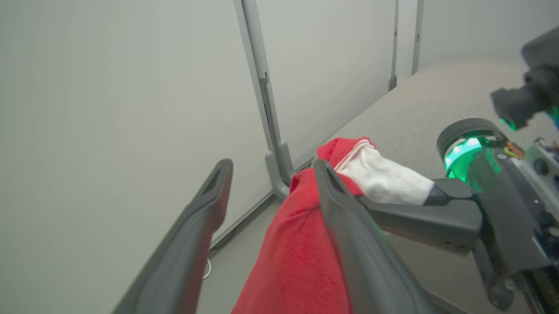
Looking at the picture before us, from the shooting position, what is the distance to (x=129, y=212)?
48.2 centimetres

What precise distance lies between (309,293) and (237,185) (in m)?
0.611

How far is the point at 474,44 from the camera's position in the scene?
106.0 centimetres

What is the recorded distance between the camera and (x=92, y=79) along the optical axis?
1.263 feet

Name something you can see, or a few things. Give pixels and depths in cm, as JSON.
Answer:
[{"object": "red cloth", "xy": [296, 252], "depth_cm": 11.6}]

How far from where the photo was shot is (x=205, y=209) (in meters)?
0.076

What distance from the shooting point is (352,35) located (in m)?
0.986

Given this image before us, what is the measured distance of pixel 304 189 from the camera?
0.133m

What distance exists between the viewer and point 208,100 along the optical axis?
562 mm

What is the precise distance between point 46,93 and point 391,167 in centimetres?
52.7

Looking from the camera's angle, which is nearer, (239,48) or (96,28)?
(96,28)

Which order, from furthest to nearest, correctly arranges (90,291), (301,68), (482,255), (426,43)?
1. (426,43)
2. (301,68)
3. (90,291)
4. (482,255)

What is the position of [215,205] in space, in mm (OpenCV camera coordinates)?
(-24, 21, 81)

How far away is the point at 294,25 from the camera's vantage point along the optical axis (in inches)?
28.42

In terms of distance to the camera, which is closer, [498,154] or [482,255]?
[482,255]

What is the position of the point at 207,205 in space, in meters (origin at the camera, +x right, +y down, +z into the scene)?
(-0.027, 0.021, 0.078)

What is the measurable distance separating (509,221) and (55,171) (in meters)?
0.591

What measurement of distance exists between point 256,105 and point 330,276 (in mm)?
616
